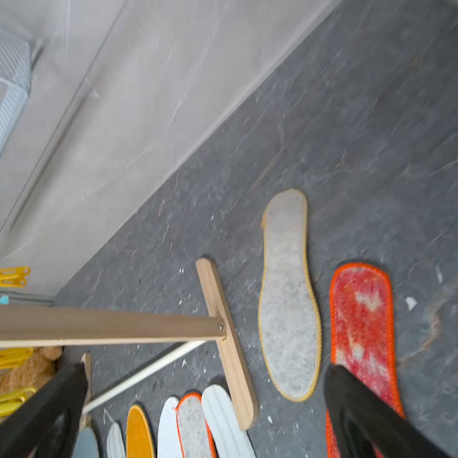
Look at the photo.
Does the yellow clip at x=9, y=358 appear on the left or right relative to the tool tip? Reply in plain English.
I'm going with left.

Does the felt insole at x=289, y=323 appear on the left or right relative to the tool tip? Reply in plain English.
I'm going with right.

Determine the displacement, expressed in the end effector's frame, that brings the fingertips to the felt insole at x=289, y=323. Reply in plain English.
The gripper should go 9.3 cm right, 13.8 cm down and 16.1 cm forward.

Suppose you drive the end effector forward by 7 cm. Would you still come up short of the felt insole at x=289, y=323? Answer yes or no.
Yes

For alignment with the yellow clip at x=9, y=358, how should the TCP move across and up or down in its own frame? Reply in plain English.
It's 20.2 cm left and 13.6 cm down.

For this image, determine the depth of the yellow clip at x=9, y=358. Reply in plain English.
The depth is 25.8 cm.

